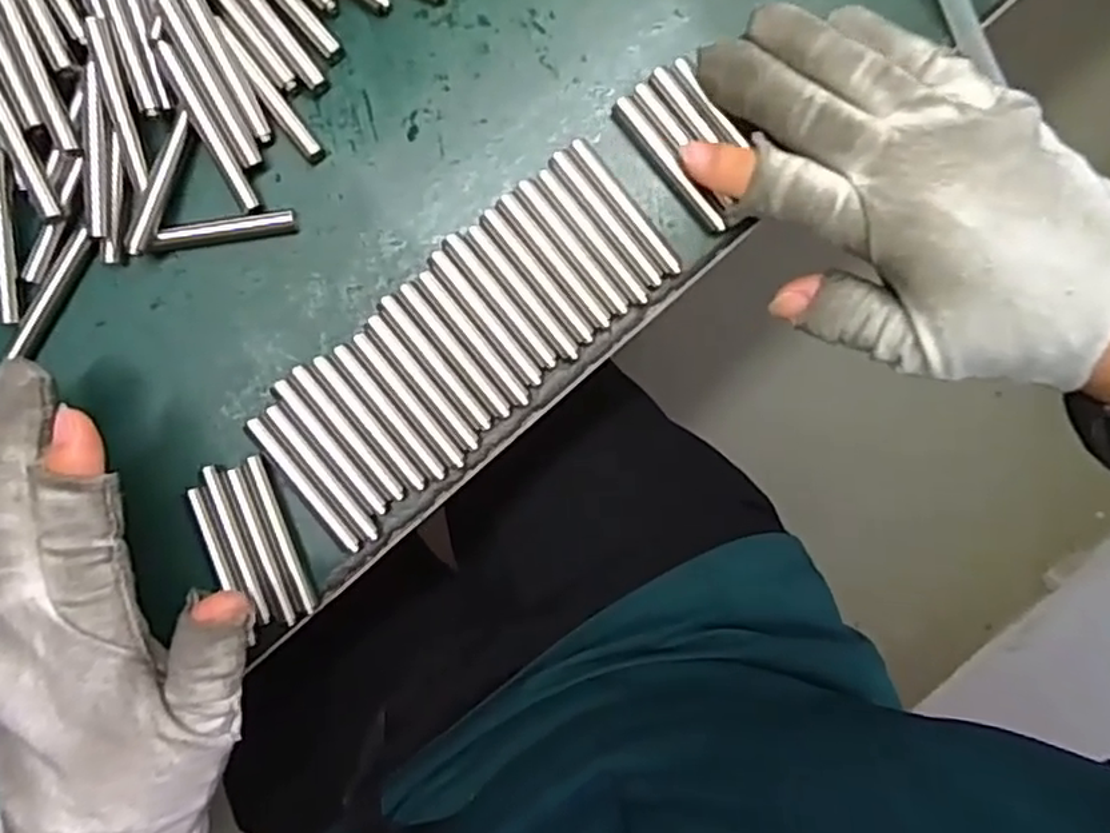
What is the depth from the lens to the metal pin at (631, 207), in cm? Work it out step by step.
Edges: (572, 142), (679, 275)
True span parallel to the image plane ≈ 6.0 cm
Apparent span = √((679 − 572)² + (275 − 142)²) = 171 px
Focal length ≈ 800 px
Depth = focal length × true span ÷ apparent span = 800 × 6.0 ÷ 171 = 28.1 cm
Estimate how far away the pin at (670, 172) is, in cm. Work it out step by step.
Edges: (617, 100), (724, 232)
True span parallel to the image plane ≈ 6.0 cm
Apparent span = √((724 − 617)² + (232 − 100)²) = 170 px
Depth = focal length × true span ÷ apparent span = 800 × 6.0 ÷ 170 = 28.2 cm
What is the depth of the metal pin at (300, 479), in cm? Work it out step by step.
Edges: (250, 419), (359, 549)
True span parallel to the image plane ≈ 5.9 cm
Apparent span = √((359 − 250)² + (549 − 419)²) = 170 px
Depth = focal length × true span ÷ apparent span = 800 × 5.9 ÷ 170 = 27.8 cm
